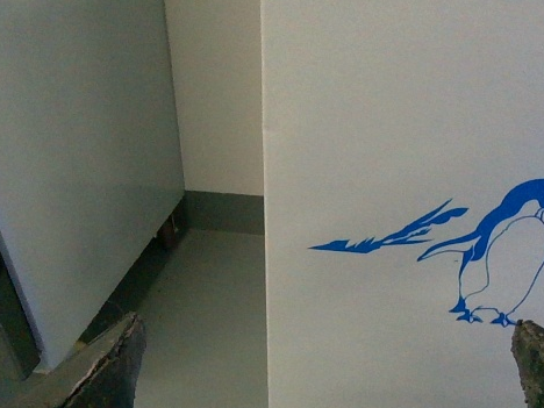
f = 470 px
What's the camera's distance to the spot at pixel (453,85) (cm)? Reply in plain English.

The spot at pixel (453,85) appears at a camera distance of 29.0 centimeters.

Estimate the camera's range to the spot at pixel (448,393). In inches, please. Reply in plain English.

The spot at pixel (448,393) lies at roughly 16.2 inches from the camera.

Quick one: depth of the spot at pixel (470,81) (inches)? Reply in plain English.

From the lens, the spot at pixel (470,81) is about 11.3 inches away.

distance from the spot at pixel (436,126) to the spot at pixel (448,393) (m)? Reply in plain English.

Going straight from the spot at pixel (436,126) to the spot at pixel (448,393) covers 0.256 meters.

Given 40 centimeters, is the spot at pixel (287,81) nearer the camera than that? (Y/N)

Y

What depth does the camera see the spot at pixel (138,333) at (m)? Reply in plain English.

The spot at pixel (138,333) sits 0.097 meters from the camera.

